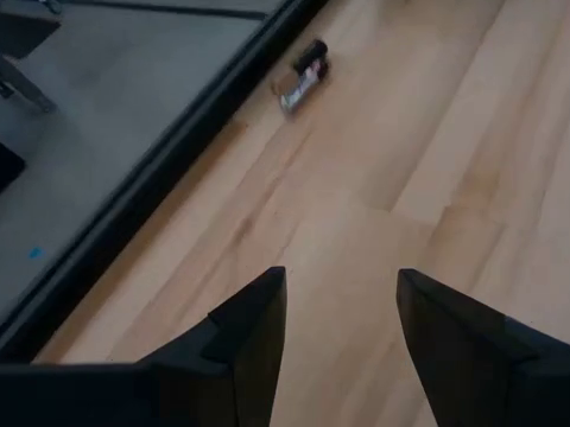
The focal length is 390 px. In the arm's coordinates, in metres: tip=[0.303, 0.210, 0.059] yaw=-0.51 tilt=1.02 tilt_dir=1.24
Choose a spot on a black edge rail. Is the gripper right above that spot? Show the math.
Black edge rail: pixel (16, 339)
Where the gripper would land: (372, 350)
Gap right in the picture ≈ -0.180 m
Gap up in the picture ≈ 0.016 m
Picture right, in the arm's axes = (cos(yaw), sin(yaw)) = (cos(-0.51), sin(-0.51)) = (0.873, -0.488)
Picture up, in the arm's axes = (-sin(yaw), cos(yaw)) = (0.488, 0.873)
Move = gap right * picture right + gap up * picture up = -0.180 * (0.873, -0.488) + 0.016 * (0.488, 0.873) = (-0.149, 0.102) m
Target = tip + move = (0.303, 0.210) + (-0.149, 0.102) = (0.154, 0.312) m
Length of the move = sqrt((-0.149)^2 + 0.102^2) = 0.181 m
Lined up (within 0.02 m)? 0.181 >= 0.02, so no
